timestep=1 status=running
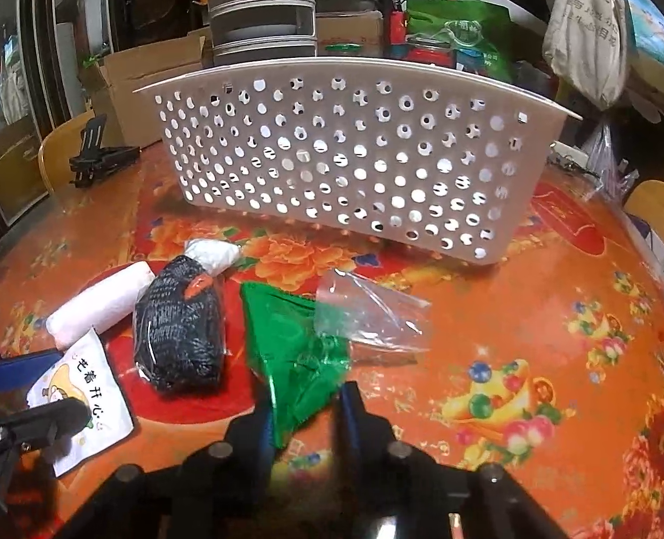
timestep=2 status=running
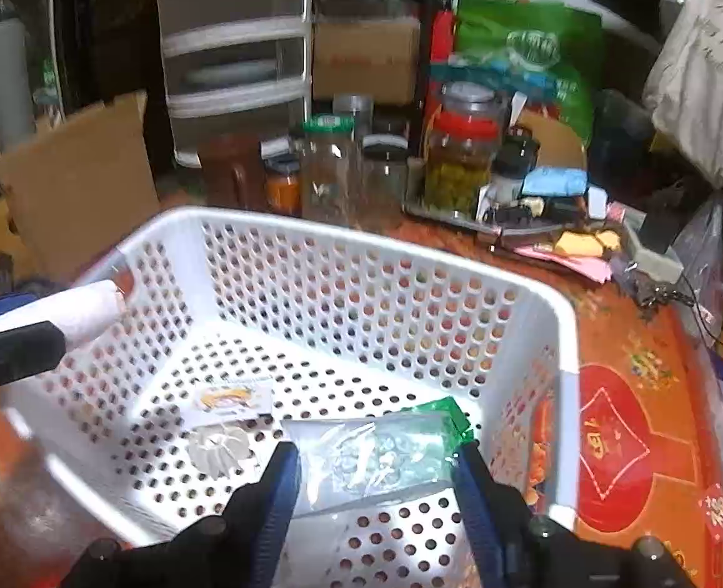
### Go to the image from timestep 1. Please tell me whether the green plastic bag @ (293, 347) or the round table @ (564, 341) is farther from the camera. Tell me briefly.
The round table.

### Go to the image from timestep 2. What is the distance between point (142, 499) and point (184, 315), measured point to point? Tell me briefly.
That's roughly 16.2cm.

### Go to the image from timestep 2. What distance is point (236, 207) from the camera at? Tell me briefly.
48.1cm.

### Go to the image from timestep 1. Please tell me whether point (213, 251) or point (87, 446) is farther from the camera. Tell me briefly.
The farther one is point (213, 251).

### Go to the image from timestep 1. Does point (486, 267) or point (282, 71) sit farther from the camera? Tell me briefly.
It would be point (486, 267).

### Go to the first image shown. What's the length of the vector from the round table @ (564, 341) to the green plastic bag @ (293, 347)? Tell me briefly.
Around 17.3cm.

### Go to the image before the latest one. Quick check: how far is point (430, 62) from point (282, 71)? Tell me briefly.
49.8cm or so.

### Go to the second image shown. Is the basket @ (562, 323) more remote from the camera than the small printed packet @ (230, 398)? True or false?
False

